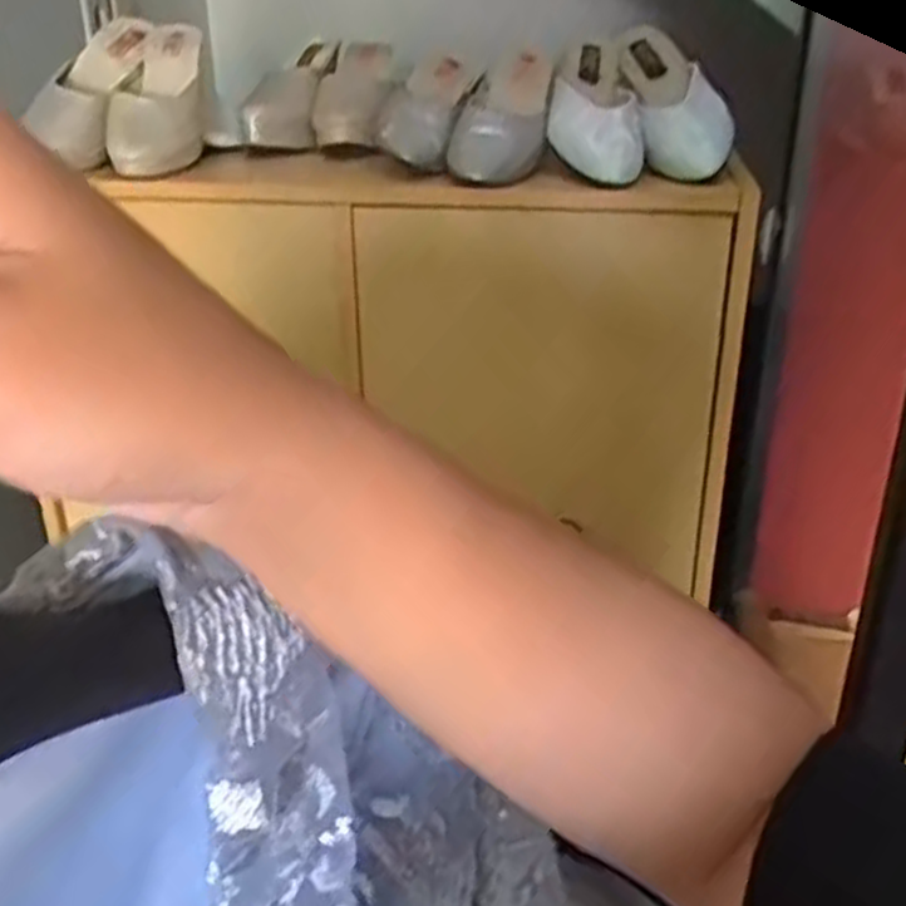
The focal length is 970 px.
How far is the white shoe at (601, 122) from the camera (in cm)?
98.6
